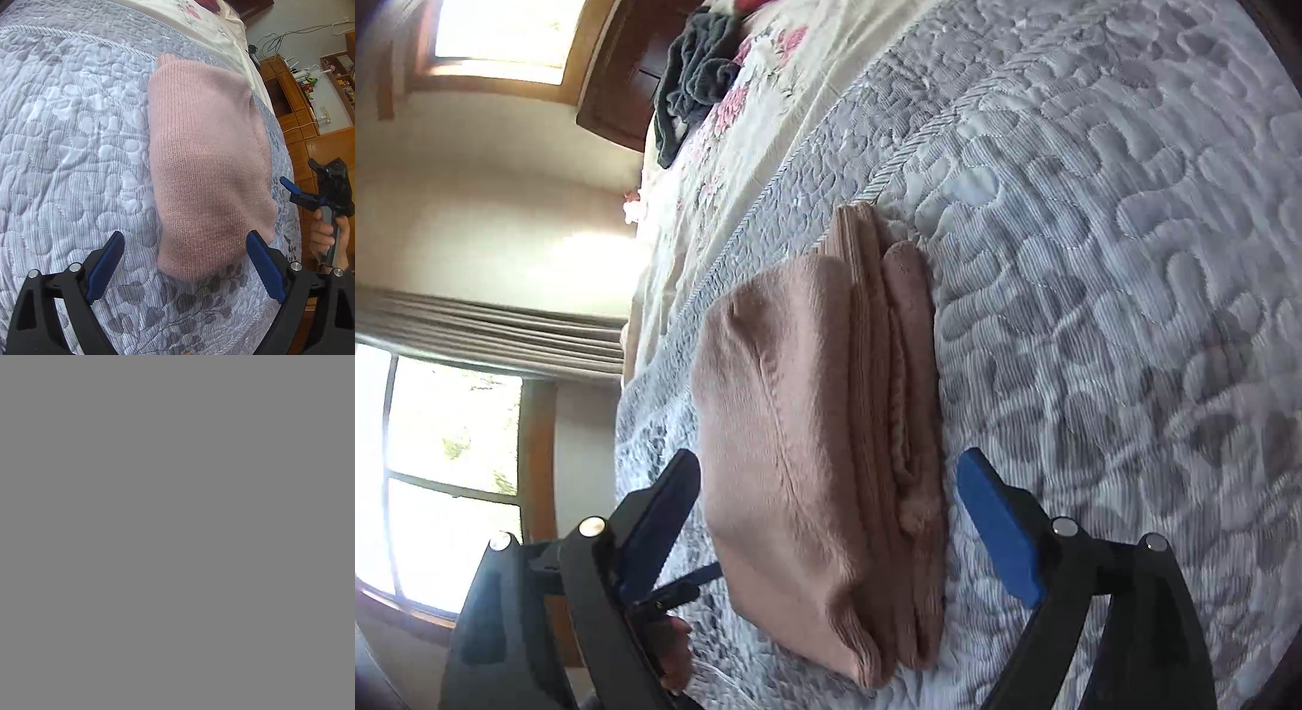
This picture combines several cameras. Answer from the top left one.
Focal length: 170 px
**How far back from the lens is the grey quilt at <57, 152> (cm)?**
12.0

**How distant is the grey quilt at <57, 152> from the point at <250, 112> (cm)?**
26.8

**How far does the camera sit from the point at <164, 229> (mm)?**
136

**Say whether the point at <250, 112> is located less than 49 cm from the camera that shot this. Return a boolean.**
true

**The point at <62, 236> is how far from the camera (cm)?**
10.4

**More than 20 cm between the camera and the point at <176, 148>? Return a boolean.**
false

